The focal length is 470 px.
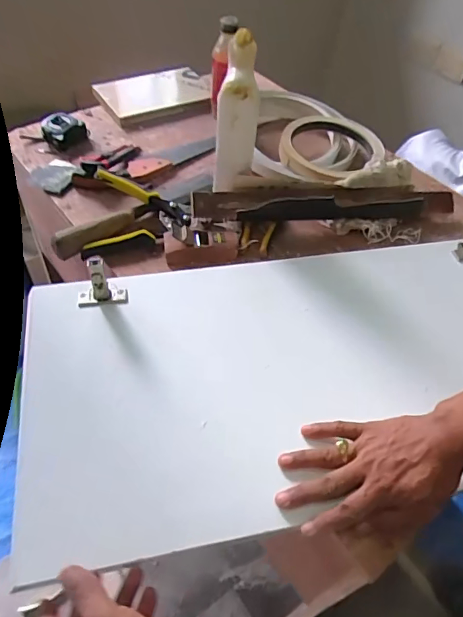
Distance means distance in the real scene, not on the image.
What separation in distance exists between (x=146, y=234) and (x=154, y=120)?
38.9cm

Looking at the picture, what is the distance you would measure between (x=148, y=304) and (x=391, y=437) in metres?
0.335

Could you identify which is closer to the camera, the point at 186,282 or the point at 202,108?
the point at 186,282

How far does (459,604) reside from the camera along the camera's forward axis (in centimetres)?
100.7

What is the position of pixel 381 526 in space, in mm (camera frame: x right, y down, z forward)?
(143, 207, 447)

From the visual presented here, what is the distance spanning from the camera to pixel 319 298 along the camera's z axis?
65.4cm

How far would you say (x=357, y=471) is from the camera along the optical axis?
1.503ft

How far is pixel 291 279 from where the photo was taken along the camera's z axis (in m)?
0.657

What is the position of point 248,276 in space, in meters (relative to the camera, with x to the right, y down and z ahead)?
(0.024, -0.044, 0.651)

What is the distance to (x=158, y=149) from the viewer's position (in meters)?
0.916

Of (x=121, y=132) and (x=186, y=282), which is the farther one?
(x=121, y=132)

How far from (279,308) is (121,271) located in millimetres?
232

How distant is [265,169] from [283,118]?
25.6cm

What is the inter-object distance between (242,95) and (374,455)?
0.478m

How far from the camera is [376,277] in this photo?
2.250 ft

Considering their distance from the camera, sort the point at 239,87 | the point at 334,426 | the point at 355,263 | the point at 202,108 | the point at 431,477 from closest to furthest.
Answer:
the point at 431,477, the point at 334,426, the point at 239,87, the point at 355,263, the point at 202,108

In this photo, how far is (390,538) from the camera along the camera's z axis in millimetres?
453

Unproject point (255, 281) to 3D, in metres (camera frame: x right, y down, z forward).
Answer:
(0.033, -0.038, 0.648)

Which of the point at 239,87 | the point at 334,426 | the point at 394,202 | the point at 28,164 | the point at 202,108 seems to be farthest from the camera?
the point at 202,108

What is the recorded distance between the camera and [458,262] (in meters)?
0.710

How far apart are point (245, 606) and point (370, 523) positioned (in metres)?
0.829

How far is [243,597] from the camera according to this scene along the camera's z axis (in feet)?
3.630

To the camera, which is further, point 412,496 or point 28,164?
point 28,164
